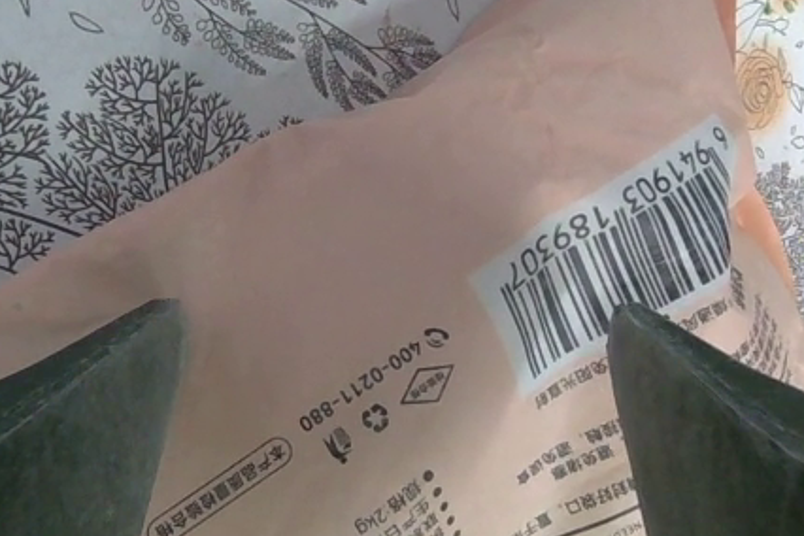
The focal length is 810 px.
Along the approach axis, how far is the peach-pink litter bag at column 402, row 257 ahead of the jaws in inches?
0.6 inches
